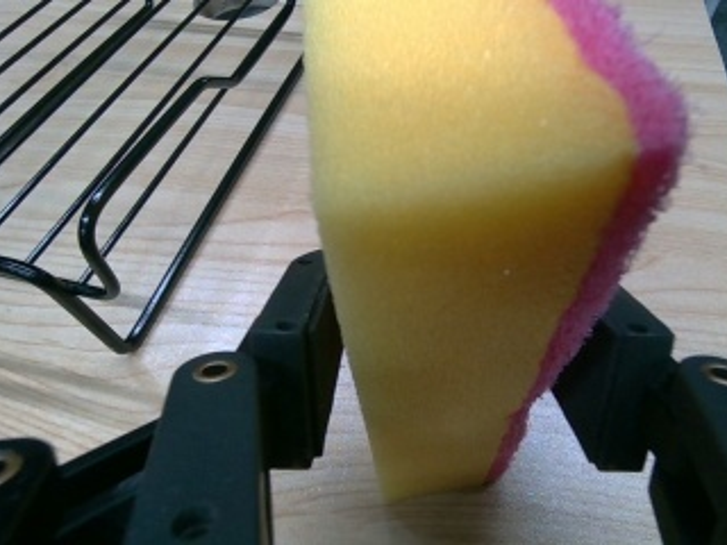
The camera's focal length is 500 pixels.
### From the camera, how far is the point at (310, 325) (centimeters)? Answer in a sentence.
In camera coordinates, the point at (310, 325) has a depth of 7.7 centimeters.

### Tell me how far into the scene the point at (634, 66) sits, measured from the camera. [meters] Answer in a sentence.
The range from the camera to the point at (634, 66) is 0.039 meters.

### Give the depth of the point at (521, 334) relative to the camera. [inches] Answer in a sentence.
From the lens, the point at (521, 334) is about 2.2 inches away.

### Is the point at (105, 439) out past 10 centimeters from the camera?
Yes

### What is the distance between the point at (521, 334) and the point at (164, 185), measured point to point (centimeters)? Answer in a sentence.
The point at (521, 334) and the point at (164, 185) sit about 17.7 centimeters from each other.

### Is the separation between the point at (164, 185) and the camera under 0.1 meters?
No

